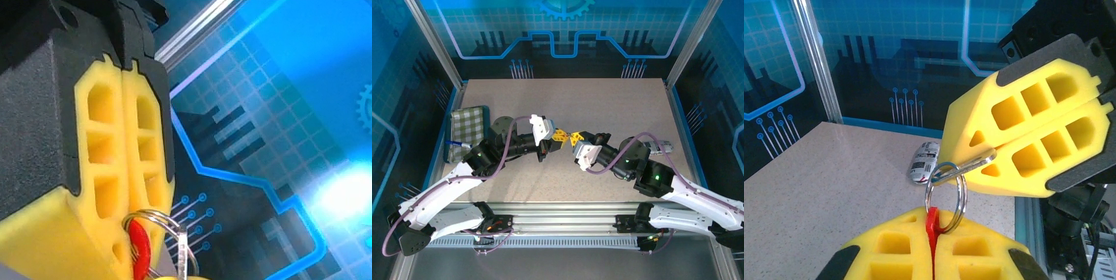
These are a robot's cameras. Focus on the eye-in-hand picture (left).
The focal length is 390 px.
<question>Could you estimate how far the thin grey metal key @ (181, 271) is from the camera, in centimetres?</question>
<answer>The depth is 8.2 cm.</answer>
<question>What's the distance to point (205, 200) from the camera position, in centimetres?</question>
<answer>The camera is 80.2 cm from point (205, 200).</answer>
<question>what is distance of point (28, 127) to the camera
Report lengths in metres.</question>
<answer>About 0.086 m.</answer>
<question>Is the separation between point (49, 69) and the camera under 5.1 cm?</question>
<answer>No</answer>
